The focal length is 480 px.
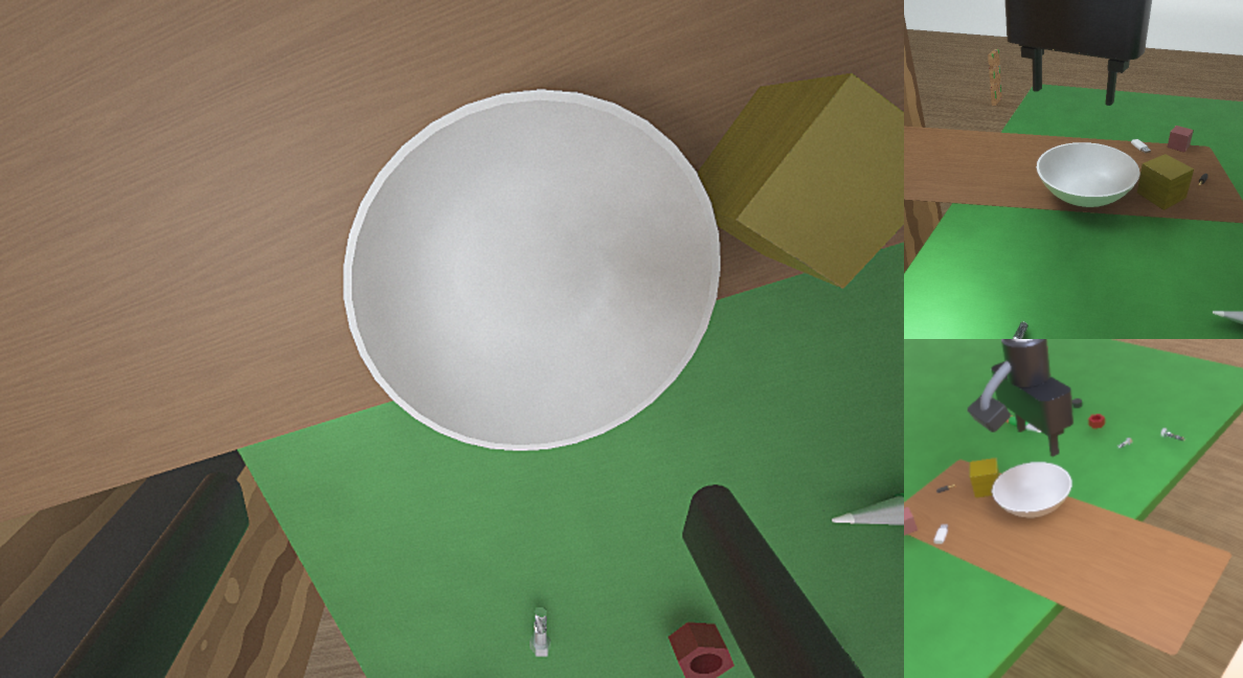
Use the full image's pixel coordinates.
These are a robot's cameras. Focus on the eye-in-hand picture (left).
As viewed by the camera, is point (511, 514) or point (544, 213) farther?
point (511, 514)

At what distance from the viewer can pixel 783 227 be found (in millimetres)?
164

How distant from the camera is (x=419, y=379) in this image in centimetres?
21.5

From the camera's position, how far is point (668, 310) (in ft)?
0.66

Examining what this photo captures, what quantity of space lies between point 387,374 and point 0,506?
0.917 feet

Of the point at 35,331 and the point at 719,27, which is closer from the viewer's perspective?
the point at 719,27

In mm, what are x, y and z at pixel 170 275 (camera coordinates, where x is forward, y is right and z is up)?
(229, -136, 30)

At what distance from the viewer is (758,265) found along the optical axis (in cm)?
22.0

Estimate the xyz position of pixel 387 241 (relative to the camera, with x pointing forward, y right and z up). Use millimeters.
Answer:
(195, -27, 40)

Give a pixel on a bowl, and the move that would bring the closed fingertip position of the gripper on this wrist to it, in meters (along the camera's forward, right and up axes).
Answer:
[531, 270], offset (0.123, 0.035, 0.066)

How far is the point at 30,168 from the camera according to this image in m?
0.21

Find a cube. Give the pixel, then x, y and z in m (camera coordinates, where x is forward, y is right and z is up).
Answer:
(811, 175), at (0.157, 0.119, 0.054)

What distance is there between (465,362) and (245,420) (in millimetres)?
129

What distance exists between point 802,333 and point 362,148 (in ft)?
0.74

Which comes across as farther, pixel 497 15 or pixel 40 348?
pixel 40 348

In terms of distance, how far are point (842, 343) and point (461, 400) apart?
0.628 ft

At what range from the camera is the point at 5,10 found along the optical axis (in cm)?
18.7

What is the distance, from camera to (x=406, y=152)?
164 mm

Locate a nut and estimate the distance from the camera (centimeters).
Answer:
(699,642), 30.5 centimeters

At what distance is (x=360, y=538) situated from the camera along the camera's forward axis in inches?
11.65

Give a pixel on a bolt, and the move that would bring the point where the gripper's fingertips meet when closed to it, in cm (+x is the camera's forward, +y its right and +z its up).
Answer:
[539, 634], offset (21.6, 5.6, -16.0)
